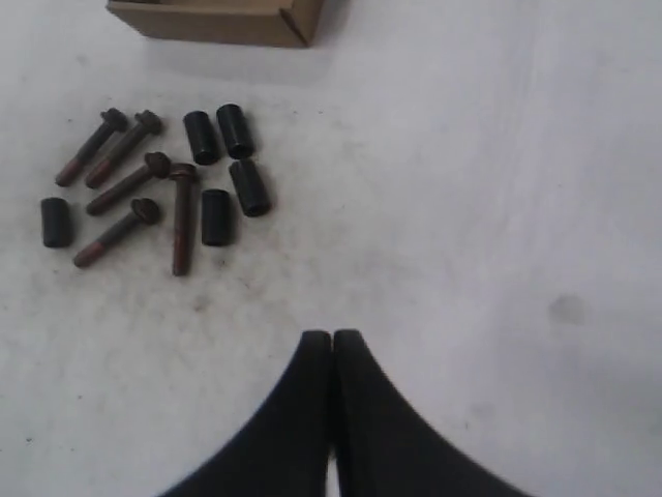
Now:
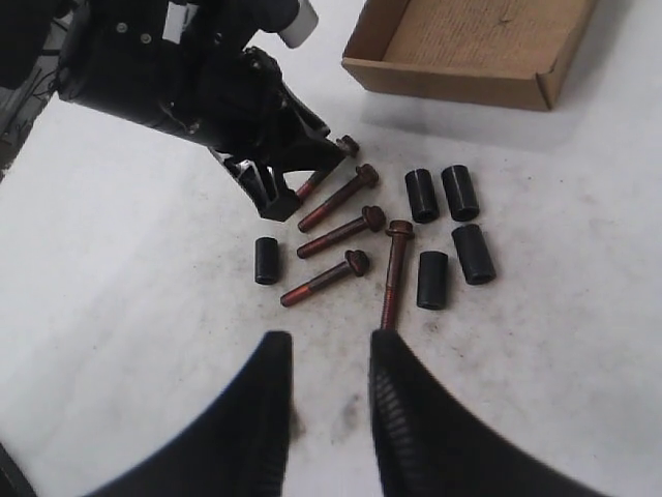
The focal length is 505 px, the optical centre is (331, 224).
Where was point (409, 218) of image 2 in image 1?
[191, 161]
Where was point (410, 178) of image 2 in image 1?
[187, 121]
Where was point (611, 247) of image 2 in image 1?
[361, 167]
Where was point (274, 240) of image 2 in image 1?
[62, 200]
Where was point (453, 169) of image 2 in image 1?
[226, 108]
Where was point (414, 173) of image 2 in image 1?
[191, 115]
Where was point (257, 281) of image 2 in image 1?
[46, 244]
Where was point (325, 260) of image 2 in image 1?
[115, 214]
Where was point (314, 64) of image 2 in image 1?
[88, 11]
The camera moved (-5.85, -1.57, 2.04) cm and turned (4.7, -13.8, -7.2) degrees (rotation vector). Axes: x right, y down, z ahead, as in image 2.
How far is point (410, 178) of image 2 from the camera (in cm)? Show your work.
Match in image 1: (187, 121)
Lens distortion: small
Without the rotation = (187, 121) rotated by (-4.7, 13.8, 7.2) degrees = (324, 158)
Disparity in x = 324 - 410 = -86 px
Pixels from centre = 324 - 331 = -7 px
Depth = (focal length · move right - pixels from centre · move ahead) / disparity = (505 · (-5.85) - (-7) · 2.04) / (-86) = (-2954.25 - (-14.28)) / (-86) = -2939.97 / (-86) = 34.2 cm
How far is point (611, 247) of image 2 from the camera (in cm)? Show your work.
Match in image 1: (361, 167)
Lens distortion: small
Without the rotation = (361, 167) rotated by (-4.7, 13.8, 7.2) degrees = (491, 219)
Disparity in x = 491 - 611 = -120 px
Pixels from centre = 491 - 331 = 160 px
Depth = (focal length · move right - pixels from centre · move ahead) / disparity = (505 · (-5.85) - 160 · 2.04) / (-120) = (-2954.25 - 326.4) / (-120) = -3280.65 / (-120) = 27.3 cm
